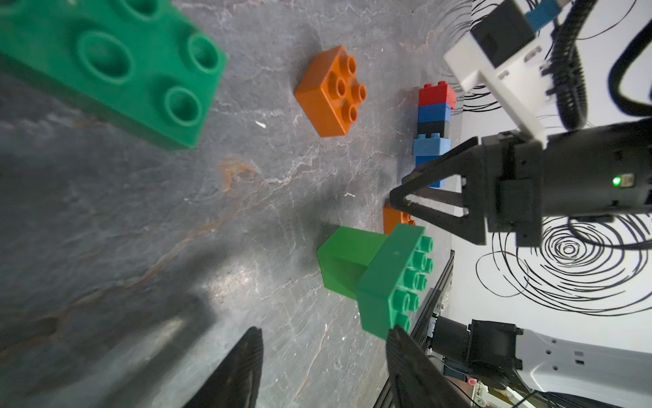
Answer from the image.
To bring the tool in line with the green square brick at <123, 58>, nudge it left.
Taken left-right from the claw, the top orange-brown brick at <329, 94> is located 0.003 meters right.
The gripper's vertical error to the top orange-brown brick at <329, 94>, expressed in its own frame, is 0.083 meters up.
